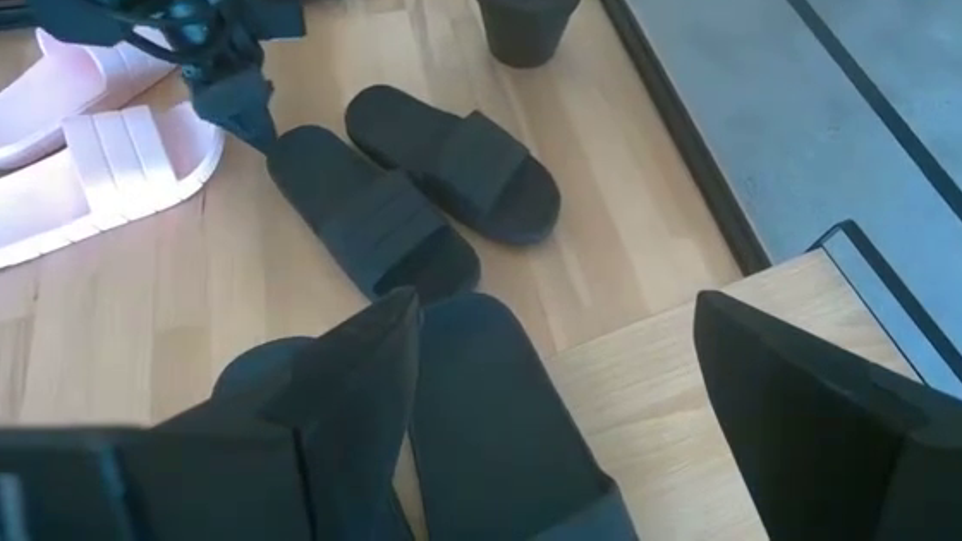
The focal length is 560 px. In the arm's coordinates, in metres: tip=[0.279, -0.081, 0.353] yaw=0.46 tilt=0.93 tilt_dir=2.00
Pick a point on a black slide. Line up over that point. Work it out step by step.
Black slide: pixel (474, 170)
Going straight down, the gripper lands at: (521, 479)
Gap right in the image ≈ -0.036 m
Gap up in the image ≈ 0.276 m
Image right, in the arm's axes = (cos(yaw), sin(yaw)) = (cos(0.46), sin(0.46)) = (0.896, 0.444)
Image up, in the arm's axes = (-sin(yaw), cos(yaw)) = (-0.444, 0.896)
Move = gap right · image right + gap up · image up = -0.036 · (0.896, 0.444) + 0.276 · (-0.444, 0.896) = (-0.155, 0.231) m
Target = tip + move = (0.279, -0.081) + (-0.155, 0.231) = (0.124, 0.150) m
Length of the move = √((-0.155)² + 0.231²) = 0.278 m
Lined up already (within 0.02 m)? 0.278 ≥ 0.02, so no
